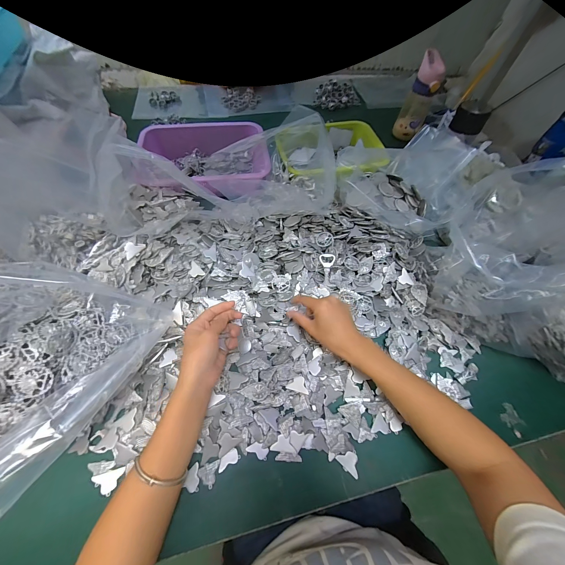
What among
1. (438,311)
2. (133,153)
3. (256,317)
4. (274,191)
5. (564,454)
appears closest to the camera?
(133,153)

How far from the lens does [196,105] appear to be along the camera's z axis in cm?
79.8

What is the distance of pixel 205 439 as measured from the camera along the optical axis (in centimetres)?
33.8

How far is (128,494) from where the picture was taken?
253 millimetres

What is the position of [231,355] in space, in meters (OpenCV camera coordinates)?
(-0.083, 0.119, 0.394)

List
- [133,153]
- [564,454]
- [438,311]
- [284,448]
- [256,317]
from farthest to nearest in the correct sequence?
[564,454] > [438,311] > [256,317] > [284,448] > [133,153]

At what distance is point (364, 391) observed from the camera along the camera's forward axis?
0.381 metres

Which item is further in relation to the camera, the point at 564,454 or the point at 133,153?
the point at 564,454

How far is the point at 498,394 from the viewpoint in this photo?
1.284ft

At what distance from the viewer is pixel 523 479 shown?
0.258 meters

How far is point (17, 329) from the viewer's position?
298 mm

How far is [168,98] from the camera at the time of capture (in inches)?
31.47

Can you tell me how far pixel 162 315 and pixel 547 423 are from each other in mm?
631

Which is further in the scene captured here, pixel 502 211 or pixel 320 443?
pixel 502 211

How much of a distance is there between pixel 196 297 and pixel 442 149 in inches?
25.54

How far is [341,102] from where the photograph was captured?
835 mm

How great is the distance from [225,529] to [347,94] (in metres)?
1.158

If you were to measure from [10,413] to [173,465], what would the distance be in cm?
18.4

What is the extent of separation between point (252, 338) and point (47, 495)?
0.328 meters

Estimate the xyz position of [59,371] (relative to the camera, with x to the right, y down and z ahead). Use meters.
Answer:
(-0.281, 0.112, 0.303)

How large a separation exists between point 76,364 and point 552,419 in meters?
0.702

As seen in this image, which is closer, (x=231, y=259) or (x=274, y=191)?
(x=231, y=259)

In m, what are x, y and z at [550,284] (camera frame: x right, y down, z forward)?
(0.322, 0.003, 0.289)
